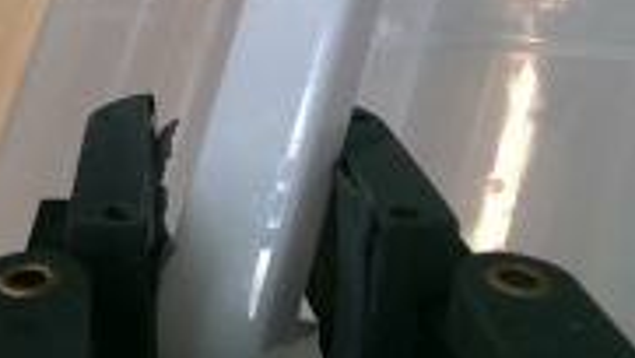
Range to point (482, 335)?
(A) 0.07 metres
(B) 0.21 metres
(C) 0.12 metres
(D) 0.04 metres
-> (A) 0.07 metres
Determine whether point (12, 8) is positioned farther from the camera than point (135, 314).
(A) No
(B) Yes
-> (B) Yes
please estimate depth for point (363, 345)
(A) 0.18 metres
(B) 0.08 metres
-> (B) 0.08 metres
Is it point (384, 75) or point (373, 328) that's closer to the camera?
(A) point (384, 75)
(B) point (373, 328)
-> (B) point (373, 328)
Need depth of point (549, 33) from the camera.
(A) 0.16 metres
(B) 0.31 metres
(C) 0.09 metres
(D) 0.60 metres
-> (B) 0.31 metres
